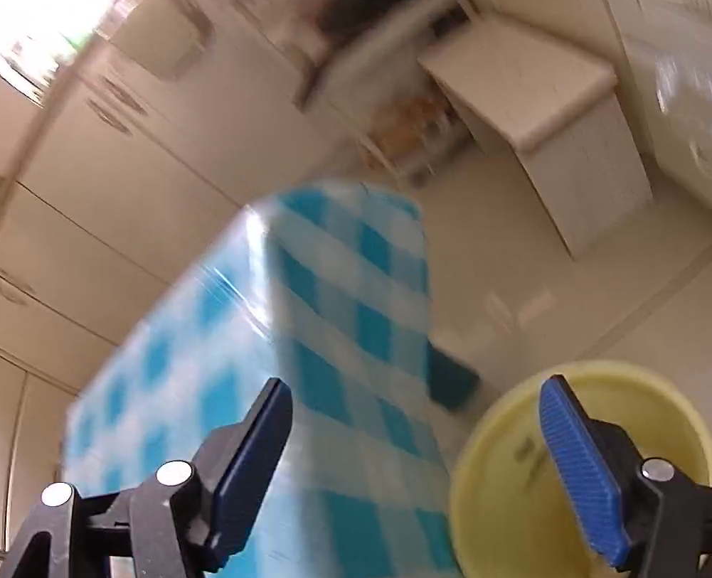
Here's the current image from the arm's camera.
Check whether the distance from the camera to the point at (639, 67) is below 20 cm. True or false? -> False.
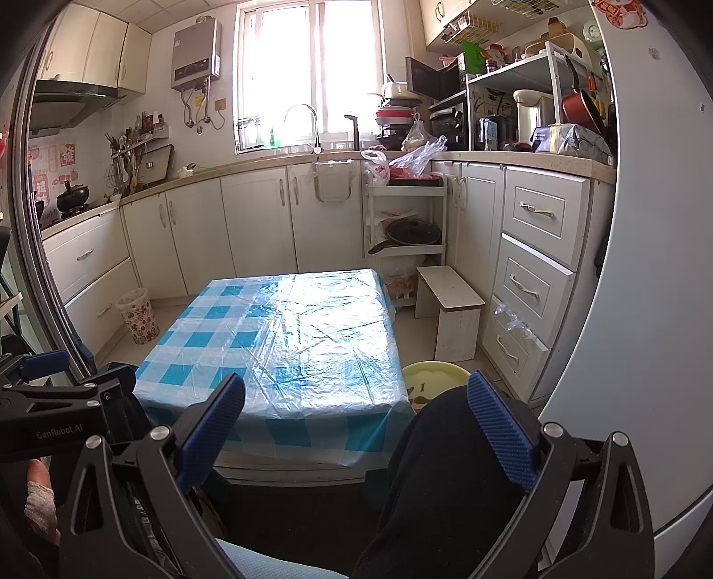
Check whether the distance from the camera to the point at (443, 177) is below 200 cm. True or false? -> True.
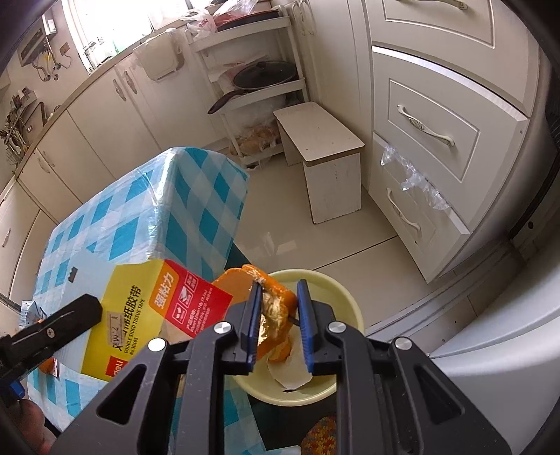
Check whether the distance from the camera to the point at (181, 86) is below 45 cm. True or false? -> False.
